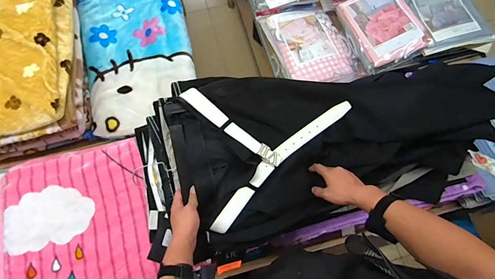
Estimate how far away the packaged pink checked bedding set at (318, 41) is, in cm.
124.6
